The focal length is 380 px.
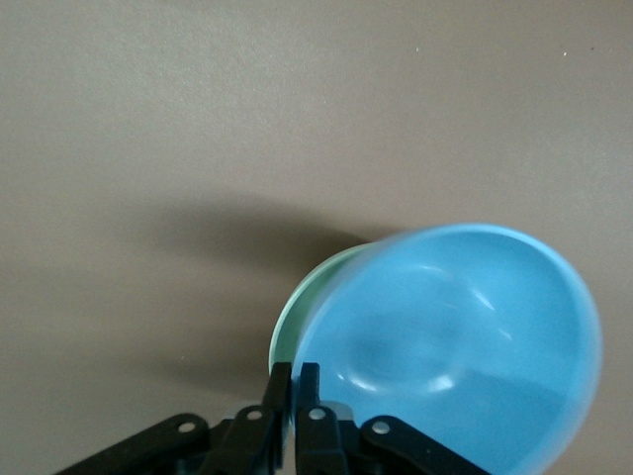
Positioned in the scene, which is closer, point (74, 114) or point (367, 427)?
point (367, 427)

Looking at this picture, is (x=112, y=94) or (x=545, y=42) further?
(x=545, y=42)

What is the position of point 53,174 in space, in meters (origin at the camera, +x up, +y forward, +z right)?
(0.039, 0.222, -0.156)

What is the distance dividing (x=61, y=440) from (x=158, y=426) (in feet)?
0.696

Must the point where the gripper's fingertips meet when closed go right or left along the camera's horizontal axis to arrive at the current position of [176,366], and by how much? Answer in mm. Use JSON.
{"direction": "left", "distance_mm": 86}

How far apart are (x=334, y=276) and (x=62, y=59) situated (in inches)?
7.54

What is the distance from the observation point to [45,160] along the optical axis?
220 millimetres

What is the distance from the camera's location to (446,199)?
10.07 inches

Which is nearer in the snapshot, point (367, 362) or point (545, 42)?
point (367, 362)

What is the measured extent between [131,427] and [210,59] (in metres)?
0.246

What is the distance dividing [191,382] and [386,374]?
0.139m

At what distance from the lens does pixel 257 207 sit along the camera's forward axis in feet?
0.792

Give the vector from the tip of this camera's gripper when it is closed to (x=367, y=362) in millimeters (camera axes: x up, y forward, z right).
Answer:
(-1, 36, 35)

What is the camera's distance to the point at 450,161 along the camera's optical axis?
0.251 metres

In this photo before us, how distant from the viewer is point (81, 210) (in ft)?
0.750

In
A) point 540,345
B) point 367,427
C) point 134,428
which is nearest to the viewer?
point 367,427

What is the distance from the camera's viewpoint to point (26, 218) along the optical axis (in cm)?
22.6

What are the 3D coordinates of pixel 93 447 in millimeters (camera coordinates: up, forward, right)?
(-142, 263, -156)

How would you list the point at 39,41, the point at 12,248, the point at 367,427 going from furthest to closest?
1. the point at 12,248
2. the point at 39,41
3. the point at 367,427

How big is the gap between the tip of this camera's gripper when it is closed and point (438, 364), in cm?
8.3

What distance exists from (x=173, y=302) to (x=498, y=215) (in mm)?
226

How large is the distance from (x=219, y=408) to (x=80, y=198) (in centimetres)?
16.5

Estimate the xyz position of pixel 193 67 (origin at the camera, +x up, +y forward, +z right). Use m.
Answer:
(0.100, 0.219, -0.073)

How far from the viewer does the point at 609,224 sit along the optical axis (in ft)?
0.904

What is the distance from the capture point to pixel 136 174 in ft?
0.748

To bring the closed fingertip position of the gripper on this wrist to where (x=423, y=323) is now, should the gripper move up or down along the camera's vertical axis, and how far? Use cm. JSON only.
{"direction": "up", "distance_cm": 2.0}

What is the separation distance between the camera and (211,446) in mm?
110
